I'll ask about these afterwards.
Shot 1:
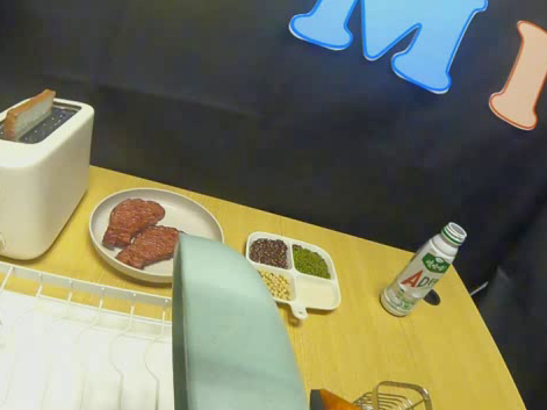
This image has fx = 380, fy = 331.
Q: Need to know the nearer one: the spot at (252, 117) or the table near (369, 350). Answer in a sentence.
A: It's the table near (369, 350).
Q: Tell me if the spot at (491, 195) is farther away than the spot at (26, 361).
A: Yes.
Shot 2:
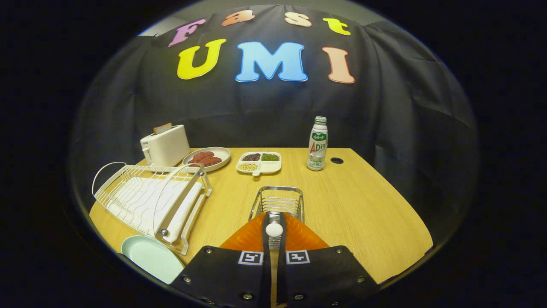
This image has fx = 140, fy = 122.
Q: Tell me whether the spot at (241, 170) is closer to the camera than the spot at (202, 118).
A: Yes.
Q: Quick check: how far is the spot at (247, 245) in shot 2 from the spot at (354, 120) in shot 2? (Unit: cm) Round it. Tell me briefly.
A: Approximately 82 cm.
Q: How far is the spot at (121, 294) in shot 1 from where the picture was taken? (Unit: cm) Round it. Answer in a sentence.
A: It's roughly 37 cm from the lens.
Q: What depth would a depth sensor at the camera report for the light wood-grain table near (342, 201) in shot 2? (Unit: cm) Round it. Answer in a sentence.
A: Its depth is about 32 cm.
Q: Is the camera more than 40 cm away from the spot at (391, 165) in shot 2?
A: Yes.
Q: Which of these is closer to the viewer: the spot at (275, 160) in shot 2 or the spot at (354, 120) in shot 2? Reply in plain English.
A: The spot at (275, 160) in shot 2, by the look of it.
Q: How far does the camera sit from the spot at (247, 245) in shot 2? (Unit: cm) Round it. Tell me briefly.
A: Close to 8 cm.
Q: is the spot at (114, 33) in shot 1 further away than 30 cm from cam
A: Yes.
